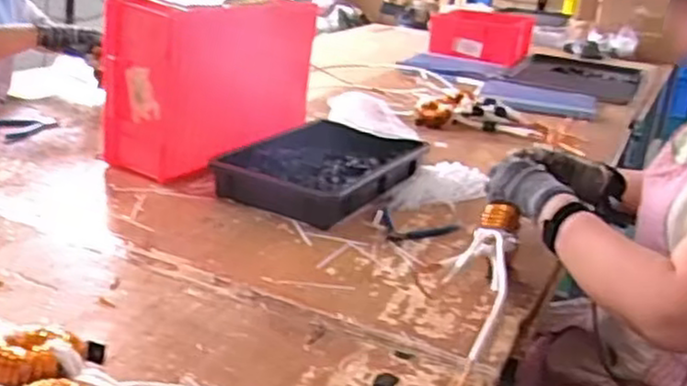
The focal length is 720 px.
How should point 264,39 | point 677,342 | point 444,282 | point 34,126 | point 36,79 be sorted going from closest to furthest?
1. point 677,342
2. point 444,282
3. point 264,39
4. point 34,126
5. point 36,79

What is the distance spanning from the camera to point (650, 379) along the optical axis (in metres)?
0.904

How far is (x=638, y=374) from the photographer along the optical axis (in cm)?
92.1

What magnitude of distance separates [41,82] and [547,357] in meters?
1.660

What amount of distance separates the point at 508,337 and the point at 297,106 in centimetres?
67.9

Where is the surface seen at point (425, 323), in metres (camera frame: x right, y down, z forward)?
(0.095, 0.151, 0.841)

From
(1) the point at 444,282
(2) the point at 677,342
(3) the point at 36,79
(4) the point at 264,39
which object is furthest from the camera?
(3) the point at 36,79

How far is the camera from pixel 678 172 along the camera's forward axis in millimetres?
910

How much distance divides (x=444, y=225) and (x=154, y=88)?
498 millimetres

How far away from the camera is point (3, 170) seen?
1.147 metres

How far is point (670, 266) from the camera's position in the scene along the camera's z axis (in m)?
0.783

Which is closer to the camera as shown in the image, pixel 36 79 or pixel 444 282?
pixel 444 282

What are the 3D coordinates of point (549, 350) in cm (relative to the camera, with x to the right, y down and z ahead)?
(32.3, 24.7, 114.5)

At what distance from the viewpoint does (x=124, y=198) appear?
109.3 cm

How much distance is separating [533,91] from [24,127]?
4.335ft

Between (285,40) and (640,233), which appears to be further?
(285,40)

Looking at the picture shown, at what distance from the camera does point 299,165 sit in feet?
4.026

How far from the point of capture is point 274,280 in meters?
0.895

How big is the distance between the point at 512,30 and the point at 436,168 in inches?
48.56

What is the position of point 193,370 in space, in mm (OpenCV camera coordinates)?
(-148, 176, 710)

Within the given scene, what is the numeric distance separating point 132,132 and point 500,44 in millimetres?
1539

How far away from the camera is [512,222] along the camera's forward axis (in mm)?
962

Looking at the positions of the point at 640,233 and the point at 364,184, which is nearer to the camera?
the point at 640,233
